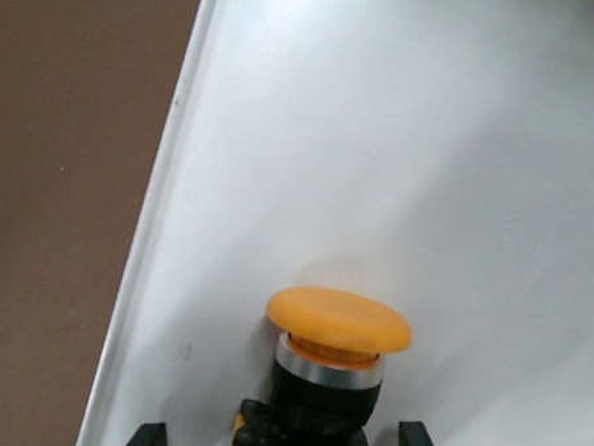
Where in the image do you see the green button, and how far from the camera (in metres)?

green button not found

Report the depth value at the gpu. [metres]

not found

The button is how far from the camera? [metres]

approximately 0.125 m

